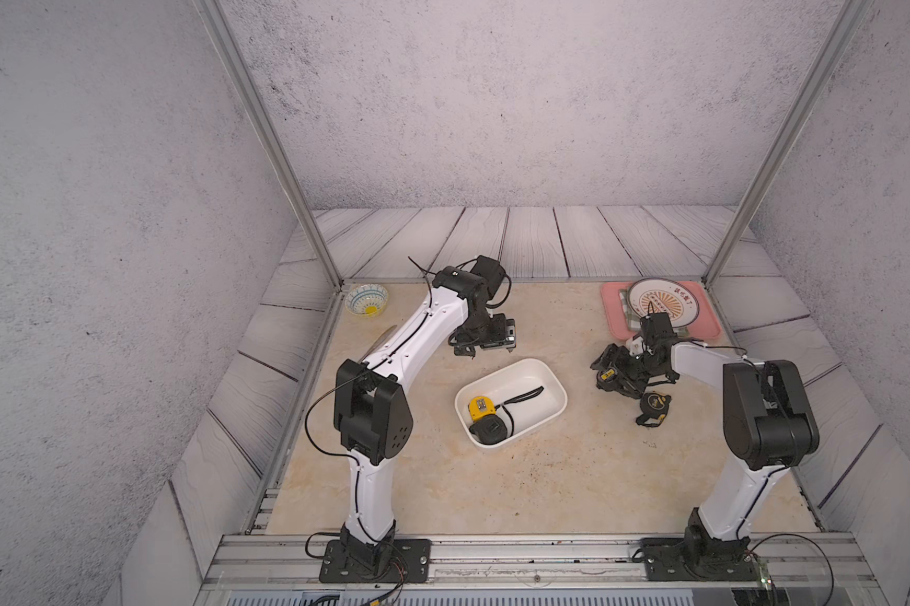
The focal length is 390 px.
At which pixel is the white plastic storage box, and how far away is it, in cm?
(528, 393), 97.8 cm
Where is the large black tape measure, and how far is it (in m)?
(492, 430), 0.877 m
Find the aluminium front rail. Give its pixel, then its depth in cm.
(843, 570), 73.0 cm
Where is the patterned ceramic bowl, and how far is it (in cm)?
(362, 300), 116.3 cm
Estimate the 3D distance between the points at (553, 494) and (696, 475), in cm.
31.6
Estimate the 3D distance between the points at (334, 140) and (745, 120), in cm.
96.3
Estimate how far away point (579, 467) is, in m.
0.867
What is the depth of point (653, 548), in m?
0.757
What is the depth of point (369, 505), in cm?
59.2
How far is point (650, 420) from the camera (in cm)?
92.8
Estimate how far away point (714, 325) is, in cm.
111.3
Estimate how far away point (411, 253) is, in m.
1.210
